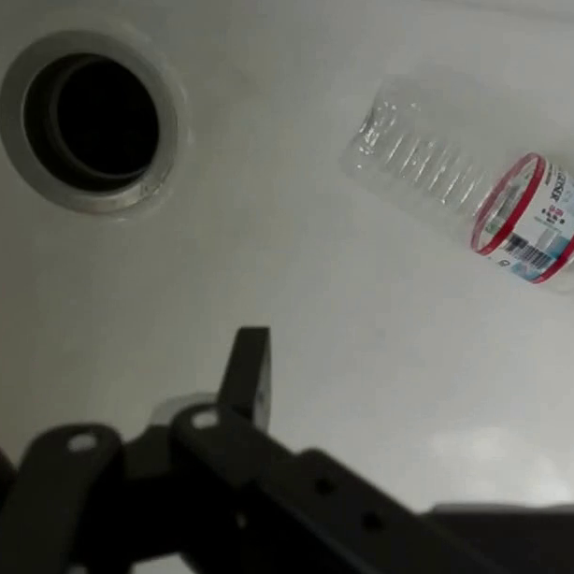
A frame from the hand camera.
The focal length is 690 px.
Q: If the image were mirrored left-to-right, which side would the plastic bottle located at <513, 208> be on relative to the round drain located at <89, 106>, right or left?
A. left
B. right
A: A
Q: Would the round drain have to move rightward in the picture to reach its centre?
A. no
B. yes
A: B
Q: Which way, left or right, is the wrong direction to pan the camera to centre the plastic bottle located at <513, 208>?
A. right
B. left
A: B
